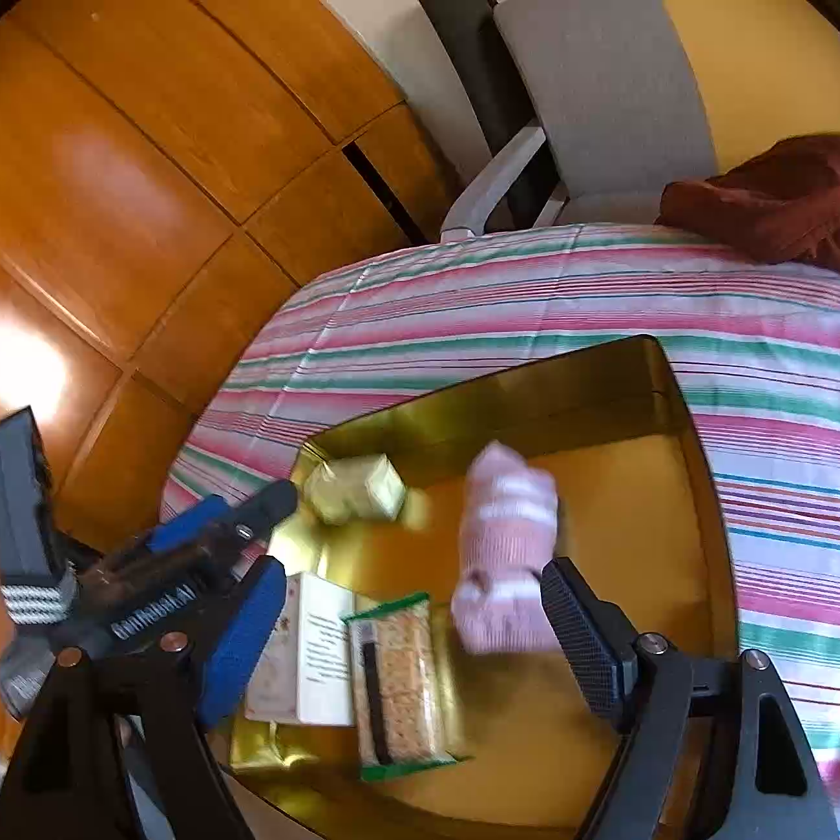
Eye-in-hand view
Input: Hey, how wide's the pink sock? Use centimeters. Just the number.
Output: 5.0
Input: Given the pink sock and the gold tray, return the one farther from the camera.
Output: gold tray
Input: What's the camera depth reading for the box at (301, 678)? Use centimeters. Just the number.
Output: 18.9
